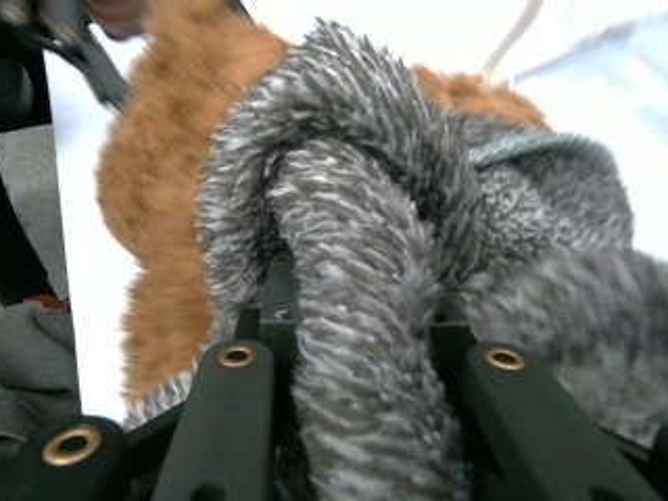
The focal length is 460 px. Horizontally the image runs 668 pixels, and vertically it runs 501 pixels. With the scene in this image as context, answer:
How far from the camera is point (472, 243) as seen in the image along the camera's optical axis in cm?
10.2

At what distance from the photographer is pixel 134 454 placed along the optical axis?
61 millimetres

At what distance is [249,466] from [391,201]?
0.05m

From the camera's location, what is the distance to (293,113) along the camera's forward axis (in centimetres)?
8.4

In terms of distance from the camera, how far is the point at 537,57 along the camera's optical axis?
13.72 inches

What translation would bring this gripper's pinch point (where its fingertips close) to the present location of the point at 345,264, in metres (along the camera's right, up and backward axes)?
(0.002, 0.004, 0.036)

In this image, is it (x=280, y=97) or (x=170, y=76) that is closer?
(x=280, y=97)

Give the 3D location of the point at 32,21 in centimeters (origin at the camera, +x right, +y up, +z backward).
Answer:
(-12.8, 9.7, -18.1)

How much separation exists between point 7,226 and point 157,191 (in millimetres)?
379

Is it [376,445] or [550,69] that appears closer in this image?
[376,445]

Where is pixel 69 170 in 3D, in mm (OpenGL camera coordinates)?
(-198, 60, -325)

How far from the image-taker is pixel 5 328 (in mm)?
331

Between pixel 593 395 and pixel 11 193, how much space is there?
5.284 feet

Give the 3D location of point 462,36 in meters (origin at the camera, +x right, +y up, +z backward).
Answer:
(0.104, 0.175, -0.379)

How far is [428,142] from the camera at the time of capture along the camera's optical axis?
90 mm

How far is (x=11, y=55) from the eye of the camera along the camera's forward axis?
399mm

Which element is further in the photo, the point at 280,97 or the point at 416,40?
the point at 416,40

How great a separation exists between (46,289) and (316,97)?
56.1cm

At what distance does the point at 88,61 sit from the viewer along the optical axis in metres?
0.18

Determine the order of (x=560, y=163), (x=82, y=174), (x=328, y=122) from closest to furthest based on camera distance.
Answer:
(x=328, y=122)
(x=560, y=163)
(x=82, y=174)

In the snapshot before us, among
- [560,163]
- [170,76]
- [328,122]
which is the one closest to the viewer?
[328,122]

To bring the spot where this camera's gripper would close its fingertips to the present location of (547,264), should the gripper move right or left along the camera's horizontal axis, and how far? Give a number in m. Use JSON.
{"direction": "right", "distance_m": 0.045}

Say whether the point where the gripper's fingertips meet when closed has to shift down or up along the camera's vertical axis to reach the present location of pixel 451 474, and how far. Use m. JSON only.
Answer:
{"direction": "down", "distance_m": 0.026}

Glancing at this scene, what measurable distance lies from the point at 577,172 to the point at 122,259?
0.25 metres

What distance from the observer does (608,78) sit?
1.087ft

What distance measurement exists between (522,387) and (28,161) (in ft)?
5.53

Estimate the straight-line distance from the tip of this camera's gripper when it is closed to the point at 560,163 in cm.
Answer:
6.6
